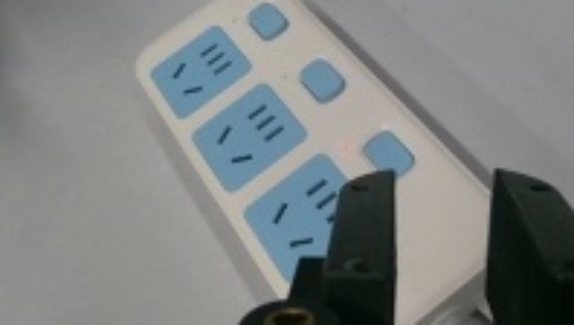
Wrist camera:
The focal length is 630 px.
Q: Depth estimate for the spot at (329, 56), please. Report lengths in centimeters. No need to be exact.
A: 23 cm
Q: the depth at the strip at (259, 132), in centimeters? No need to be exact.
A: 23 cm
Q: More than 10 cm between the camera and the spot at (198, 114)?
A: yes
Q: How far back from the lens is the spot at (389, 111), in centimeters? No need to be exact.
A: 21 cm
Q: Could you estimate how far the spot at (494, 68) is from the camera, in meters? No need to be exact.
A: 0.24 m
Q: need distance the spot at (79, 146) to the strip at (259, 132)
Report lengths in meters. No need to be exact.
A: 0.11 m
